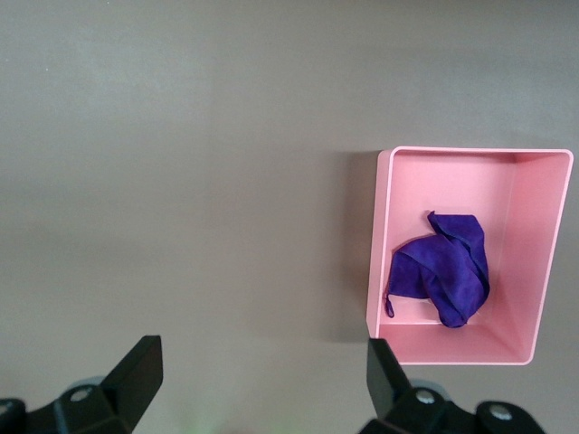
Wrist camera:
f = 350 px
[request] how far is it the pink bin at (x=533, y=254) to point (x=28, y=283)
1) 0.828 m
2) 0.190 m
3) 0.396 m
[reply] 1) 0.828 m
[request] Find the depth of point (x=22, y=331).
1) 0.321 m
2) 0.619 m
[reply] 2) 0.619 m
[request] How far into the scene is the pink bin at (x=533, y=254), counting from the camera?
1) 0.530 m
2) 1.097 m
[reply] 1) 0.530 m
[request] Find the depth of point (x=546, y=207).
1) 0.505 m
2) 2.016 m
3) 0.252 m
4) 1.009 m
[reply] 1) 0.505 m
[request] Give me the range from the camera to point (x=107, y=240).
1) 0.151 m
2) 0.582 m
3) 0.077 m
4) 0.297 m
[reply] 2) 0.582 m
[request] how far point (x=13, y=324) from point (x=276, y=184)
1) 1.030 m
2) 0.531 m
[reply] 2) 0.531 m
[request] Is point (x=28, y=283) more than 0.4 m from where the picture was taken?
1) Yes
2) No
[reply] 1) Yes
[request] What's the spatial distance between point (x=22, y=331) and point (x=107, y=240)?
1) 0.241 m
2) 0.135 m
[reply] 1) 0.241 m
